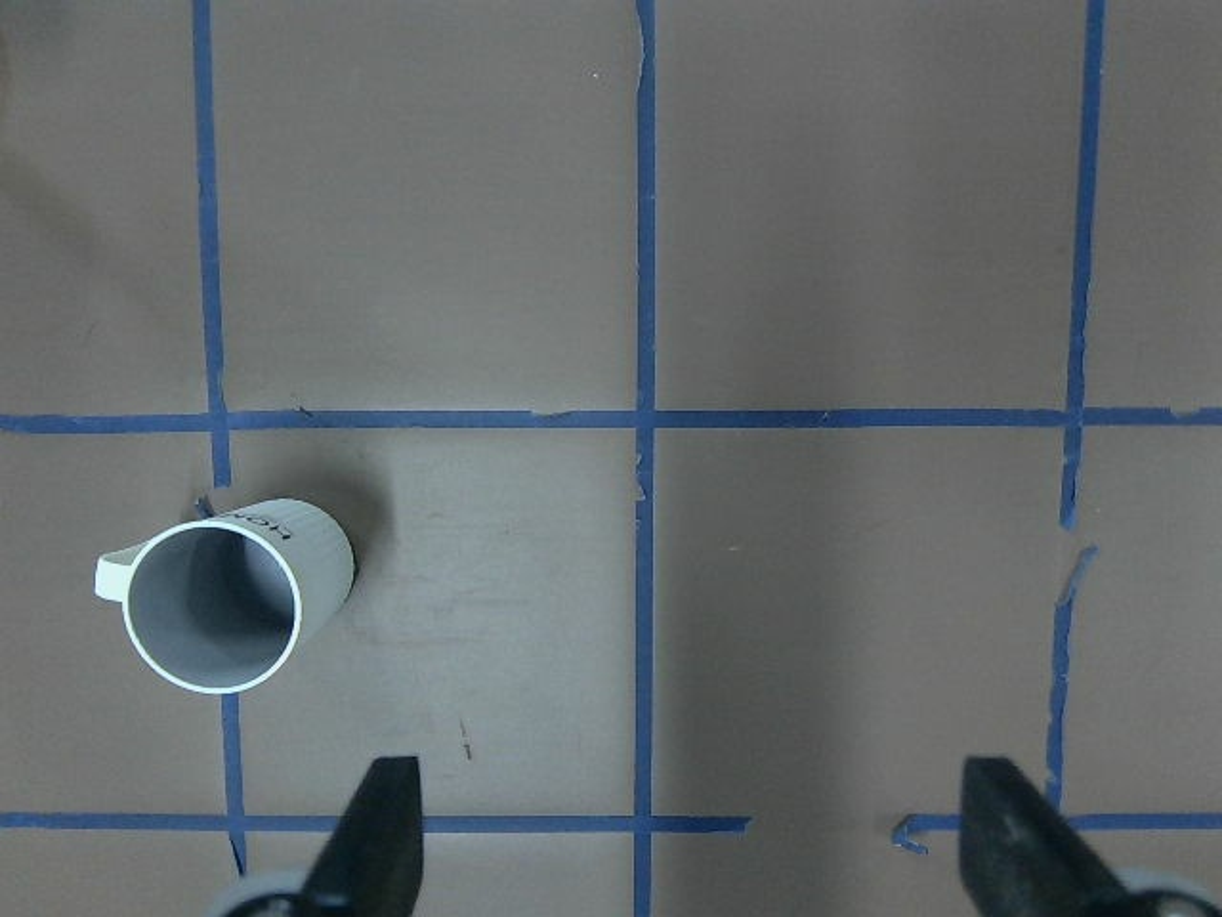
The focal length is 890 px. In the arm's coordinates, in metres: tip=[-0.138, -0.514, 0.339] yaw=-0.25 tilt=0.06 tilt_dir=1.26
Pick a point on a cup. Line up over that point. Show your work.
Cup: at (226, 591)
Where the gripper would land: (641, 530)
Offset right in the image: about -0.236 m
Offset up in the image: about -0.028 m
Image right, in the arm's axes = (cos(yaw), sin(yaw)) = (cos(-0.25), sin(-0.25)) = (0.969, -0.247)
Image up, in the arm's axes = (-sin(yaw), cos(yaw)) = (0.247, 0.969)
Move = offset right * image right + offset up * image up = -0.236 * (0.969, -0.247) + (-0.028) * (0.247, 0.969) = (-0.236, 0.031) m
Goal = tip + move = (-0.138, -0.514) + (-0.236, 0.031) = (-0.374, -0.483) m
Distance to move = sqrt((-0.236)^2 + 0.031^2) = 0.238 m
Lined up already (within 0.02 m)? 0.238 >= 0.02, so no
